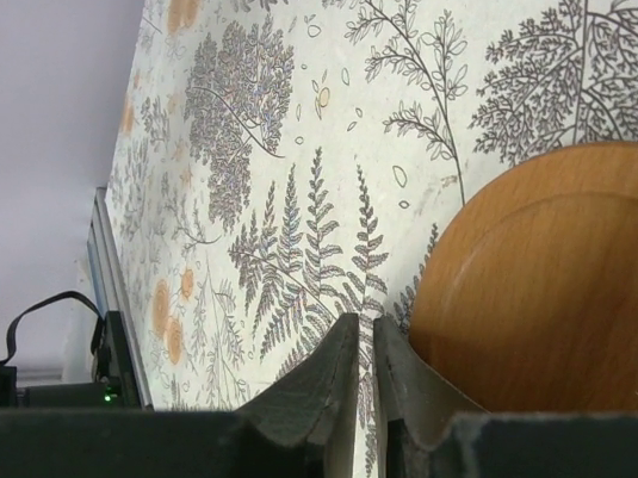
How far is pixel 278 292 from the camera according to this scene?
21.2 cm

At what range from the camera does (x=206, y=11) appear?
0.329 metres

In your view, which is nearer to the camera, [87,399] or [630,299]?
[630,299]

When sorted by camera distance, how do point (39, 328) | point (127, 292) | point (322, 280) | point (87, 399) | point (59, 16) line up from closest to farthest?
point (322, 280)
point (87, 399)
point (127, 292)
point (59, 16)
point (39, 328)

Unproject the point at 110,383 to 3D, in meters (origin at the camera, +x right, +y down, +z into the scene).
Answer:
(-0.153, 0.107, 0.392)

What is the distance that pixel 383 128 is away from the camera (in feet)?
0.532

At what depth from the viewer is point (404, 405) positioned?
8.2 centimetres

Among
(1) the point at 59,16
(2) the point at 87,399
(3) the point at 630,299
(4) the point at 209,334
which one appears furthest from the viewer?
(1) the point at 59,16

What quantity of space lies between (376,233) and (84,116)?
0.500 m

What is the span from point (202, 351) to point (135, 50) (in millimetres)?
341

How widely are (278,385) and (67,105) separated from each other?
1.805 ft

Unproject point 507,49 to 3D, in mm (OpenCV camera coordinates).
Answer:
(46, -46, 123)

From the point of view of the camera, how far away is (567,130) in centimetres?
10.6

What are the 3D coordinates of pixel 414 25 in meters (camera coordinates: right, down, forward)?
(0.029, -0.064, 0.155)

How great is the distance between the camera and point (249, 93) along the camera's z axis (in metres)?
0.257

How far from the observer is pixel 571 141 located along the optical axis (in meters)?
0.105

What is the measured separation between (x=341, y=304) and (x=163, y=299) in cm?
21.0

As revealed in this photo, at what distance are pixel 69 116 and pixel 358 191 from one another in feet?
1.598

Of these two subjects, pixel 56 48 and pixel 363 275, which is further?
pixel 56 48

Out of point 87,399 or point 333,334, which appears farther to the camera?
point 87,399

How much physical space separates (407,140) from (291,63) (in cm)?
9.0

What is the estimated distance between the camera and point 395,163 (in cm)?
15.6

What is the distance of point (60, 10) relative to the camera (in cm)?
50.5
